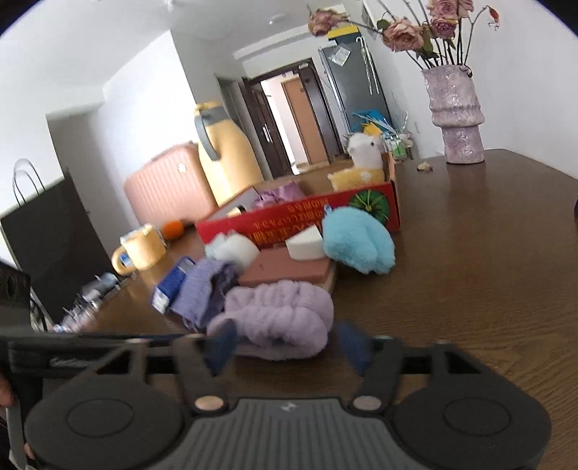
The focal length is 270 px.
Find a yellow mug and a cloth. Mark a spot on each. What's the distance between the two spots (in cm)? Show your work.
Yellow mug: at (145, 247), depth ~ 58.2 cm
Cloth: at (284, 320), depth ~ 18.4 cm
Difference across the image ~ 35.0 cm
Depth difference = 58.2 - 18.4 = 39.8 cm
Straight-line distance = sqrt(difference across the image**2 + depth difference**2) = sqrt(35.0**2 + 39.8**2) = 53.0 cm
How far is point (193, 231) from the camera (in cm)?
72.7
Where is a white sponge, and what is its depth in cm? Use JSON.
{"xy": [306, 245], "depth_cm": 27.9}
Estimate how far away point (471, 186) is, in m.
0.391
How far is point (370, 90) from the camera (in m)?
2.538
